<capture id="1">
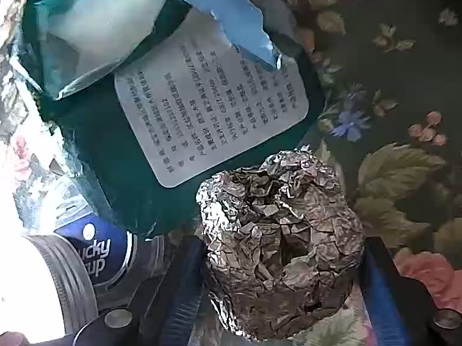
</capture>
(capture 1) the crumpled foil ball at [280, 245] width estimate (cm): 5
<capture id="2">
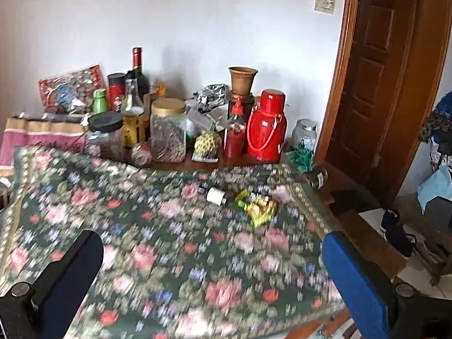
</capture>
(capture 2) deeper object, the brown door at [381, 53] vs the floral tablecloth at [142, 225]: brown door
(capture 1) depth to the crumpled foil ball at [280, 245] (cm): 10
